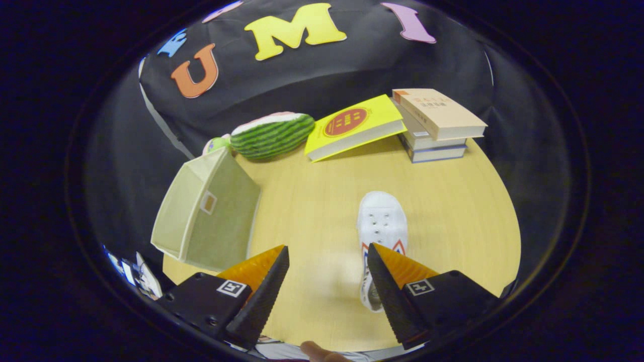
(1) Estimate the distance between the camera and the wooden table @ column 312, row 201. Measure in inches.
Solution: ~14.1 inches
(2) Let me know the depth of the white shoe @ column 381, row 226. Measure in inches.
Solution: ~8.9 inches
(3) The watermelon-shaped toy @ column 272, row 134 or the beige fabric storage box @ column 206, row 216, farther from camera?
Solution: the watermelon-shaped toy
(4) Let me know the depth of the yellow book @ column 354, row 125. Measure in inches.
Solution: ~14.3 inches
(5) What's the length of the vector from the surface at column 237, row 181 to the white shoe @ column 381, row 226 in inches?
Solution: ~11.9 inches
